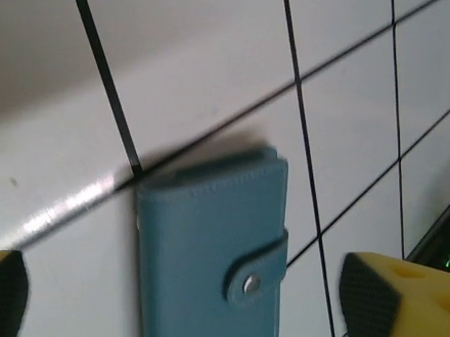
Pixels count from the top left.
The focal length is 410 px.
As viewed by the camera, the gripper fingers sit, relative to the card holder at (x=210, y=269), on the left.
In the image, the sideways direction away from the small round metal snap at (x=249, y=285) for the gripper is left.
